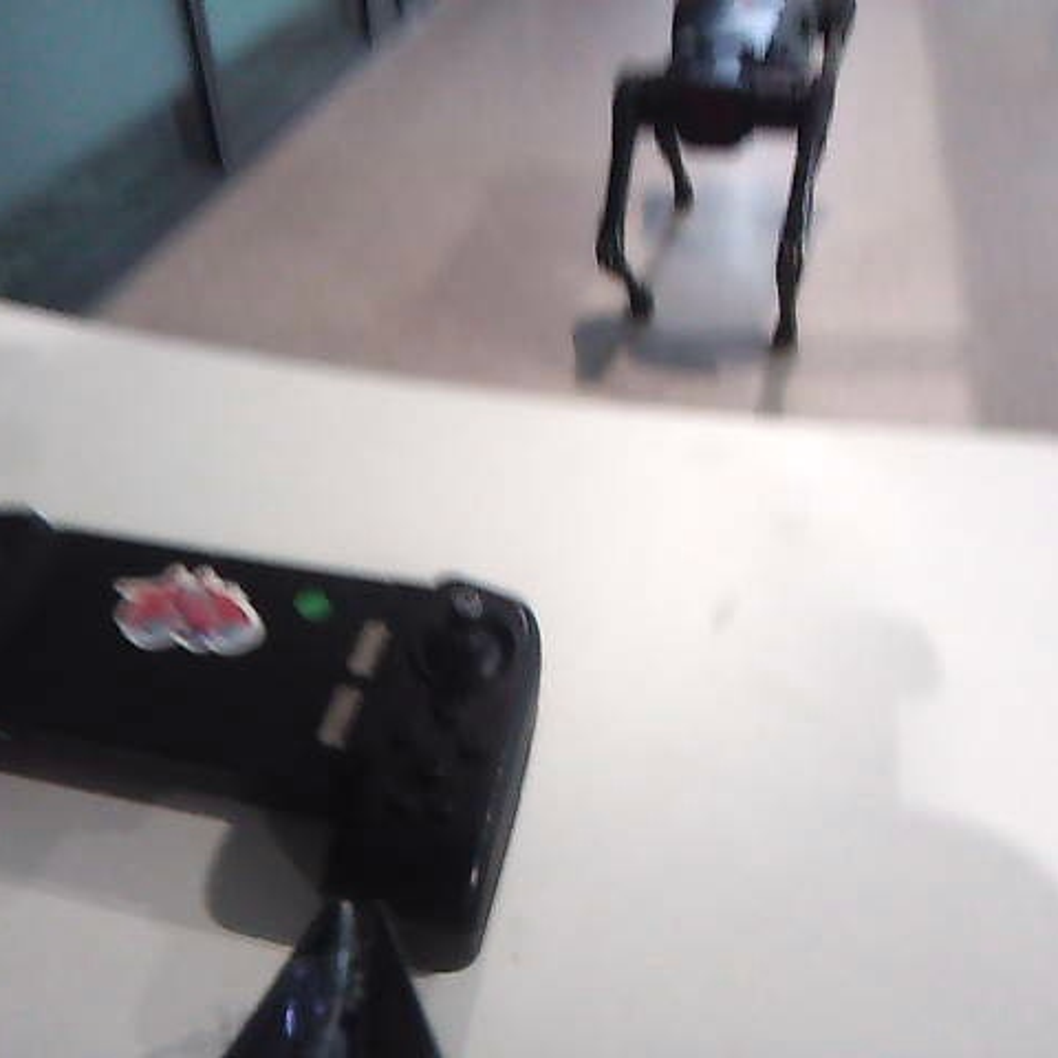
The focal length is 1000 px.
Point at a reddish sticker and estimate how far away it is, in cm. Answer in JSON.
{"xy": [197, 611], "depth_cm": 31.3}
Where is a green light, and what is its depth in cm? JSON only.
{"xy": [309, 600], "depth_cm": 31.5}
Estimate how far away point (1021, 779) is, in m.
0.290
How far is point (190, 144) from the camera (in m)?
2.205
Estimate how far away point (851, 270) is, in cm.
192.2
